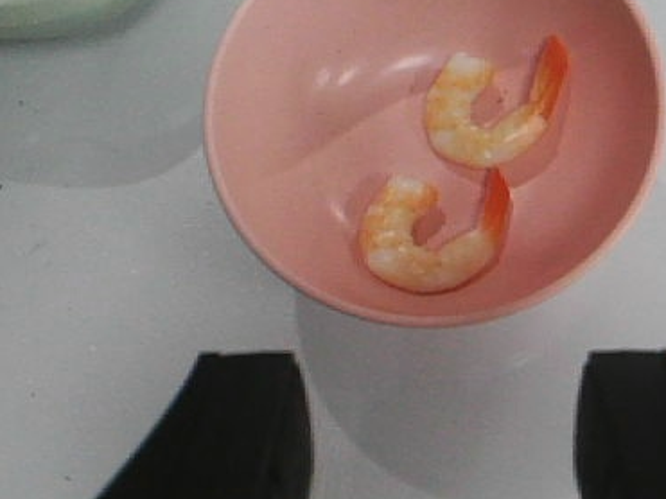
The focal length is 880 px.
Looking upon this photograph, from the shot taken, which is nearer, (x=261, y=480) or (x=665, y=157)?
(x=261, y=480)

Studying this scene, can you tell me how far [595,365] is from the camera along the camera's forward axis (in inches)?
3.99

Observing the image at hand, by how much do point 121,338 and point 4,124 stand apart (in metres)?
0.10

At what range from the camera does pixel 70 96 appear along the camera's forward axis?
342 mm

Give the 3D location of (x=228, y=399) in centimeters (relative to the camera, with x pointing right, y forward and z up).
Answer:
(-1.1, 9.8, -1.6)

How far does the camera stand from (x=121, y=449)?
0.996ft

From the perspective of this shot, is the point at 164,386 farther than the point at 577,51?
Yes

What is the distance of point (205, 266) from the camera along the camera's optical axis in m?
0.32

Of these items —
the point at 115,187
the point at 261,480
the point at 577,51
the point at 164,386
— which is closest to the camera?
the point at 261,480

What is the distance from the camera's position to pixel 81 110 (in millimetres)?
340

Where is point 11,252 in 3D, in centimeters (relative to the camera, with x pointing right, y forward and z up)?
(-11.3, 32.9, 0.0)

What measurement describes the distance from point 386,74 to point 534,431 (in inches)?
5.13

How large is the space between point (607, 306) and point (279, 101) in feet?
0.42

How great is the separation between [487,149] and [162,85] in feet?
0.42

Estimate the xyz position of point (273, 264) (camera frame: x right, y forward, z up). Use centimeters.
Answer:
(-1.6, 24.5, -0.4)

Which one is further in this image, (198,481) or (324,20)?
(324,20)

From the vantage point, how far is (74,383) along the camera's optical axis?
31.2cm

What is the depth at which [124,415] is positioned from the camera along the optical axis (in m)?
0.31

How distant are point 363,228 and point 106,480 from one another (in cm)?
11.5

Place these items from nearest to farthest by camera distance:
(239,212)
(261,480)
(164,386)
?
(261,480) < (239,212) < (164,386)

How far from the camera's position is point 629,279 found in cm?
29.1

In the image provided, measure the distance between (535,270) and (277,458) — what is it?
18.1 centimetres

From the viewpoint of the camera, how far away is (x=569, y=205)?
27.6cm
